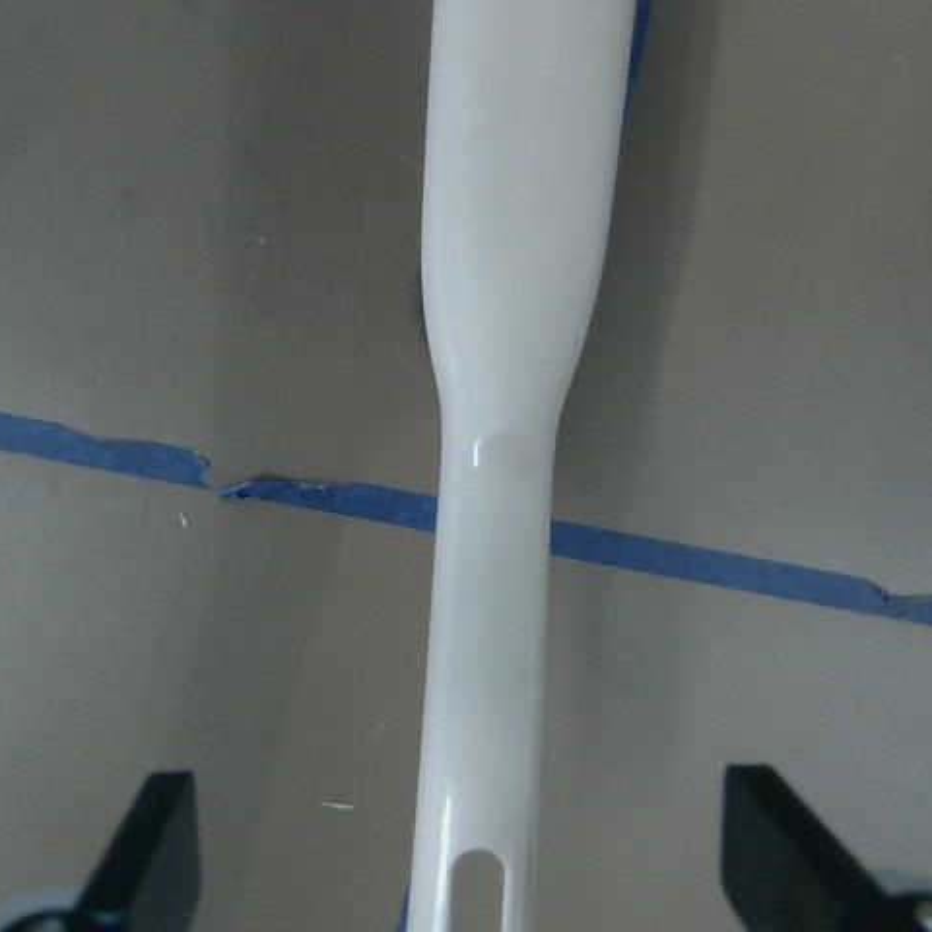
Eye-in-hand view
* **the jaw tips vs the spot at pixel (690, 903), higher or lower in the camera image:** higher
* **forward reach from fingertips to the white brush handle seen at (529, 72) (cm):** 2
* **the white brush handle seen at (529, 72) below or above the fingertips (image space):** above
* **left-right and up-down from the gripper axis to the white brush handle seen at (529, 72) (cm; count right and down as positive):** [+1, -13]
